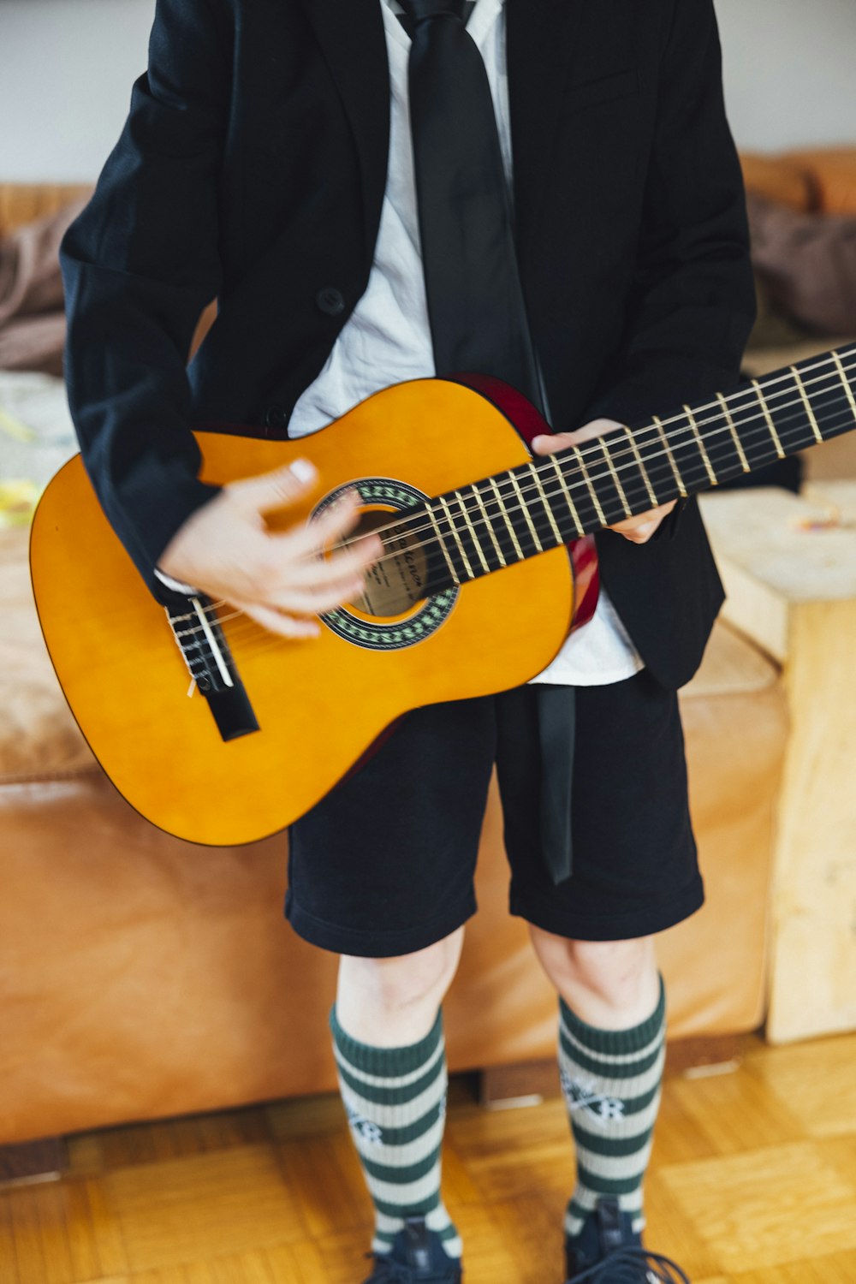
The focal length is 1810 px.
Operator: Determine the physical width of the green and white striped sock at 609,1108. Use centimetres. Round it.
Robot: Roughly 7 centimetres.
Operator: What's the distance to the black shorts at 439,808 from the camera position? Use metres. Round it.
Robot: Roughly 1.30 metres.
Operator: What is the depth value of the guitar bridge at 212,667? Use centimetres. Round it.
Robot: Roughly 126 centimetres.
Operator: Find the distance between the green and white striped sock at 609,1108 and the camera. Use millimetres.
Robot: Roughly 1416 millimetres.
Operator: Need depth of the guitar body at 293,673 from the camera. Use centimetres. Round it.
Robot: Roughly 127 centimetres.
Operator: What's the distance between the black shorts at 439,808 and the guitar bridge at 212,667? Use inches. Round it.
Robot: Roughly 8 inches.
